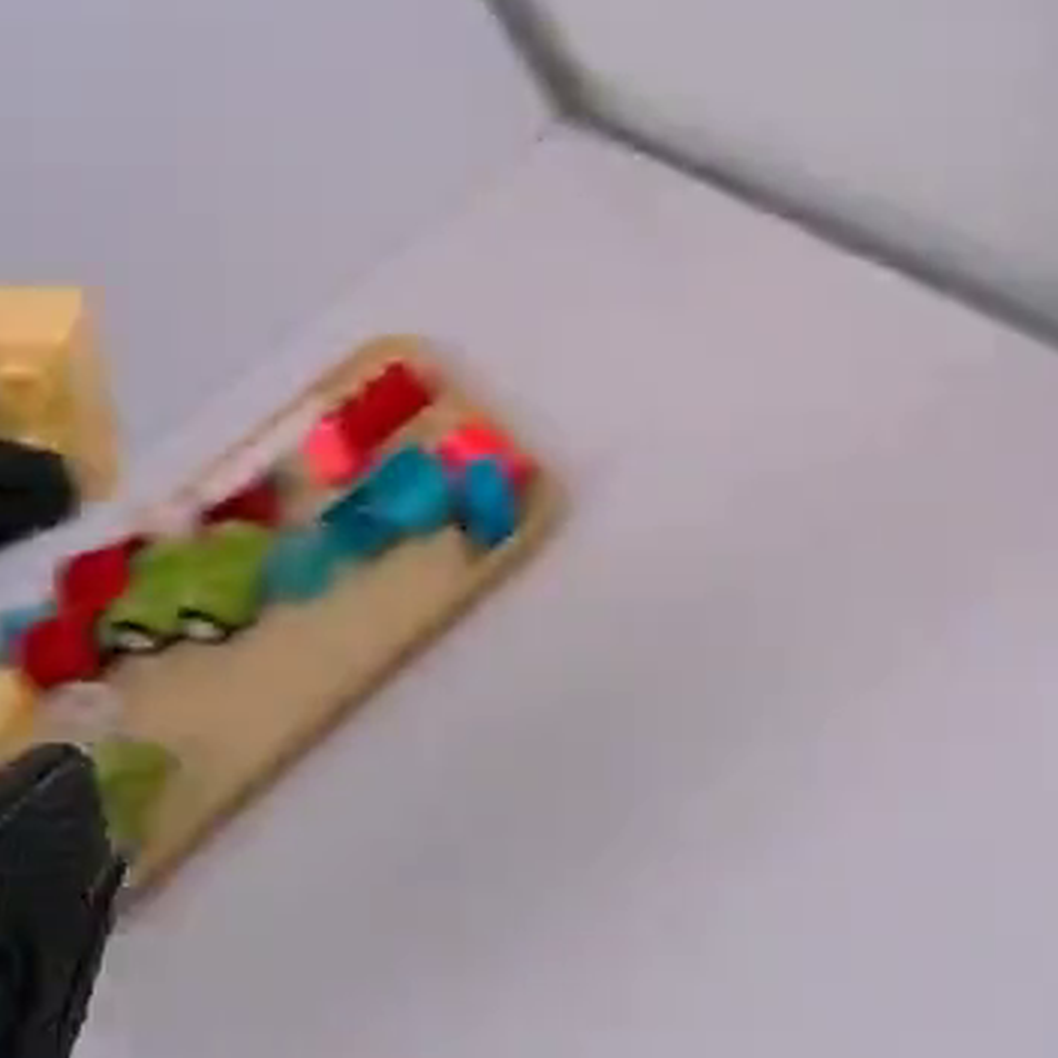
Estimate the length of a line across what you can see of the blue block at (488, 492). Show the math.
Actual size ≈ 4.1 cm
Opposite edges: (488, 458), (488, 545)
Size in the image = 545 - 458 = 87 px
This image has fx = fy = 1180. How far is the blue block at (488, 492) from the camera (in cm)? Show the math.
Depth = focal length · actual size / size in the image = 1180 · 4.1 / 87 = 55.6 cm
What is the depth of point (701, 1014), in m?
0.354
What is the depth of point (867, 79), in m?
0.530
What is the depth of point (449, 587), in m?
0.553
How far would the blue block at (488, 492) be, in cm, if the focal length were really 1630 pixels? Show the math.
Depth = focal length · actual size / size in the image = 1630 · 4.1 / 87 = 76.8 cm
